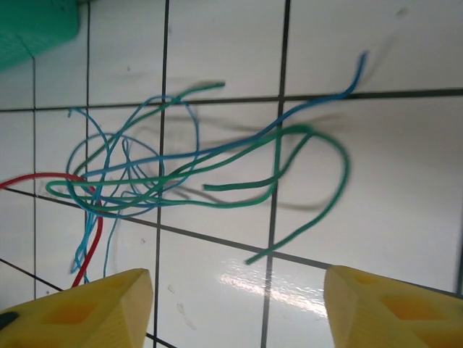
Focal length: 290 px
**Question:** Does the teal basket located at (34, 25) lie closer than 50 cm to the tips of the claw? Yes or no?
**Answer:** yes

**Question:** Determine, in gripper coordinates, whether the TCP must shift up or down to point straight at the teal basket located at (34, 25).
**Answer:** up

